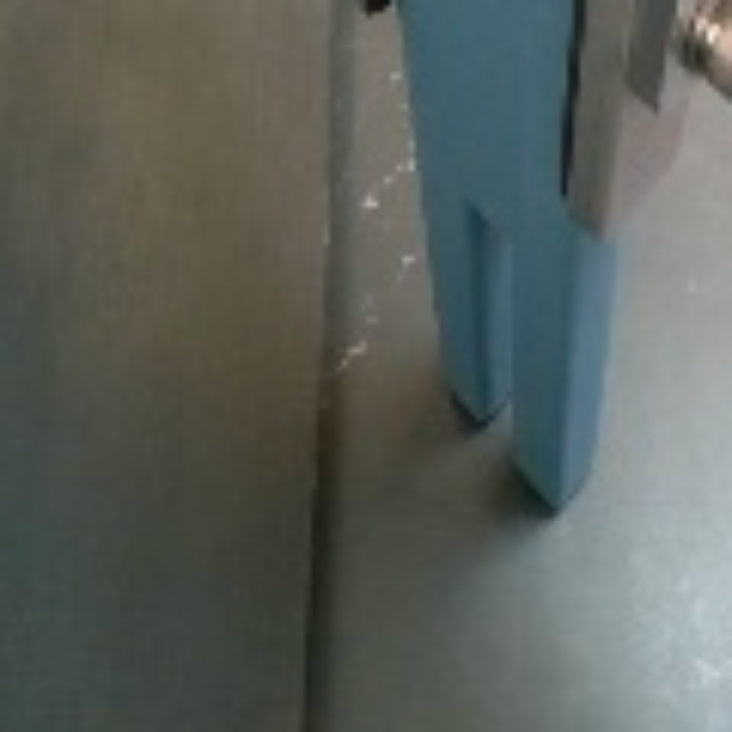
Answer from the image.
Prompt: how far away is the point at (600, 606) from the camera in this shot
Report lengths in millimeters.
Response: about 224 mm

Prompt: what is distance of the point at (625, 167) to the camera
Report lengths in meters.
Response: about 0.129 m

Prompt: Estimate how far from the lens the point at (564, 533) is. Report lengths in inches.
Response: about 9.1 in

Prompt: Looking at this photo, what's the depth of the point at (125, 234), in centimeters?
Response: about 21.3 cm

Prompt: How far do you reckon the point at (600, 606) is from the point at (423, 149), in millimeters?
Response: about 97 mm

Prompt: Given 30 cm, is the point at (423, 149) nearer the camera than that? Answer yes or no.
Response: yes

